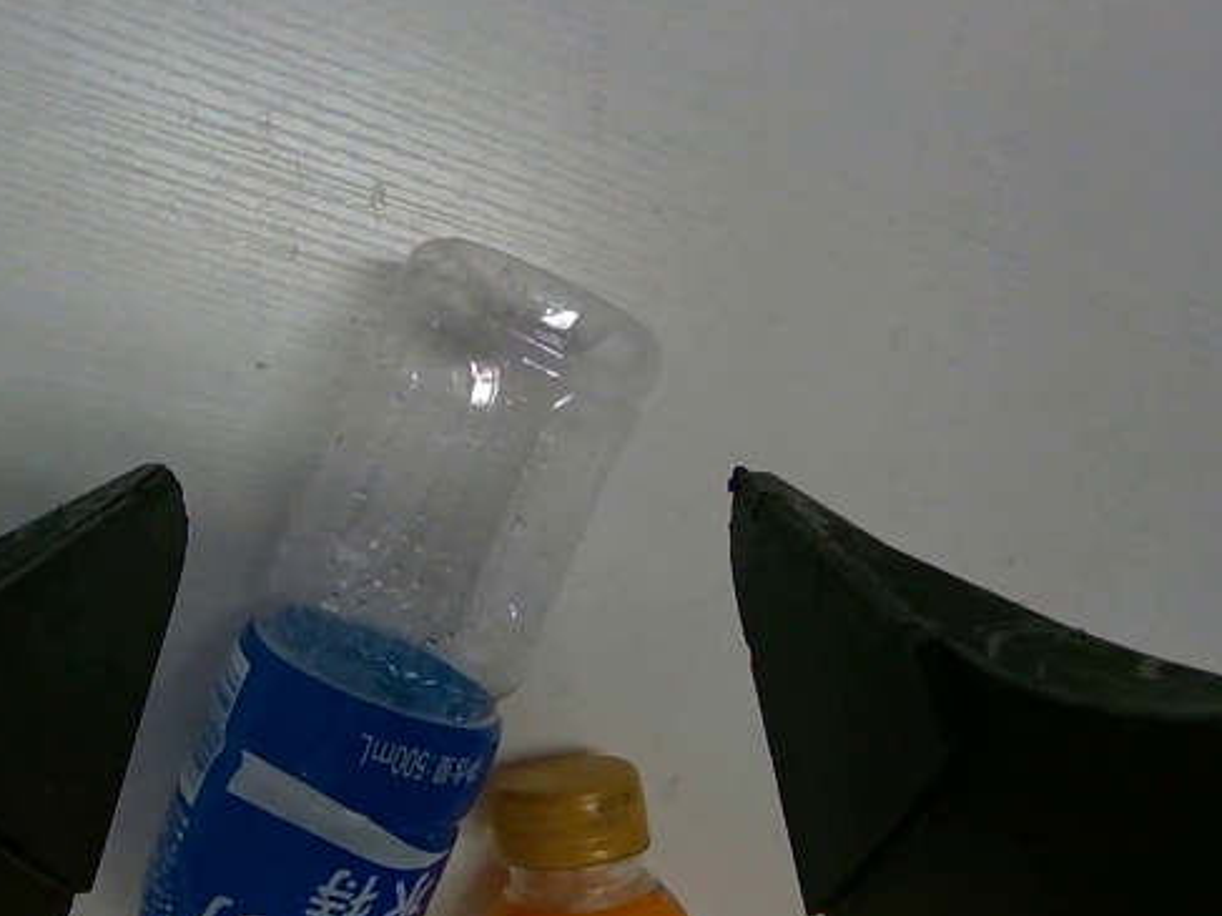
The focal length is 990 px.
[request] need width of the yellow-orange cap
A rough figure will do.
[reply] 39 millimetres
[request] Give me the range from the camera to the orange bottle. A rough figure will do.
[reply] 242 millimetres
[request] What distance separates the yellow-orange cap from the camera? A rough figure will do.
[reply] 245 millimetres
